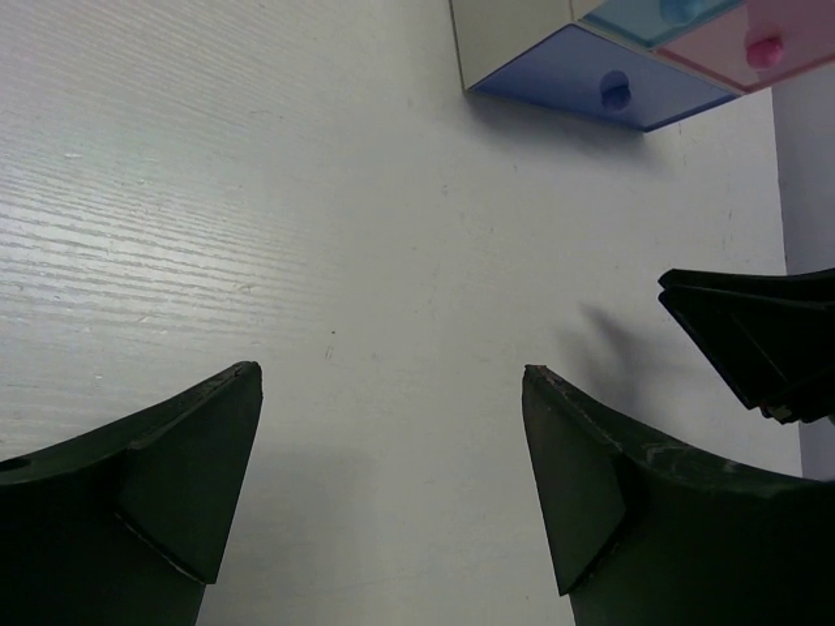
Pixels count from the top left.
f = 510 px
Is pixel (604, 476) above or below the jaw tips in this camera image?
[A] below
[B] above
[A] below

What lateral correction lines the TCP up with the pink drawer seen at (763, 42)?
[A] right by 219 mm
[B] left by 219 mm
[A] right by 219 mm

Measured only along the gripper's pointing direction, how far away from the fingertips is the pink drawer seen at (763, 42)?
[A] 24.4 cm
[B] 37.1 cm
[A] 24.4 cm

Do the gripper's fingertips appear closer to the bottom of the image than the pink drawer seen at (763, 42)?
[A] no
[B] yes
[B] yes

